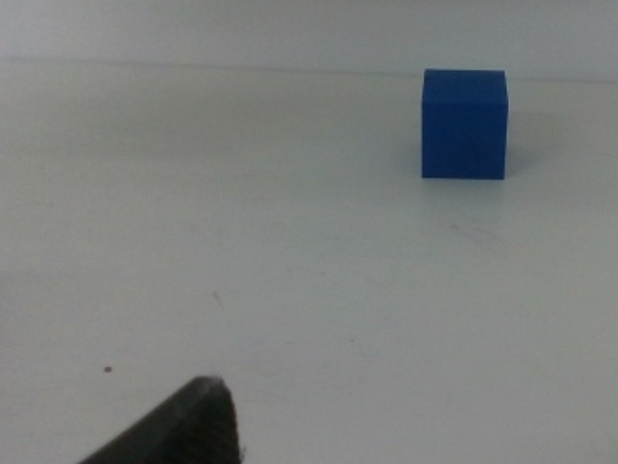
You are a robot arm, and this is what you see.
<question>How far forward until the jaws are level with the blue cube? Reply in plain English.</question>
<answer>The blue cube lies ahead of the gripper tips, along the gripper axis, by 36.3 cm.</answer>
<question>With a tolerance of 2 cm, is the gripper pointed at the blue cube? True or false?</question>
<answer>False.</answer>
